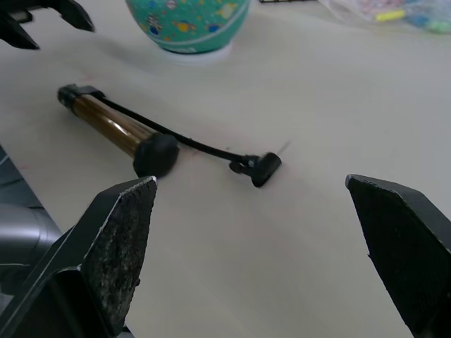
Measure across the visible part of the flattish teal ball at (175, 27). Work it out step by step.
True size ~ 13.5 cm
Endpoints: (140, 27), (239, 27)
Apparent size = 239 - 140 = 99 px
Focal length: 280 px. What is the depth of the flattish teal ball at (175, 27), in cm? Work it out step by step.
Distance from the camera = focal length * true size / apparent size = 280 * 13.5 / 99 = 38.2 cm
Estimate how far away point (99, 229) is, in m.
0.063
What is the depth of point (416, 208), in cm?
6.9
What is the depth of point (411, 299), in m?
0.068
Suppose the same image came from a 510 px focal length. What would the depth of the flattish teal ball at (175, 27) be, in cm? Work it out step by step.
Distance from the camera = focal length * true size / apparent size = 510 * 13.5 / 99 = 69.5 cm
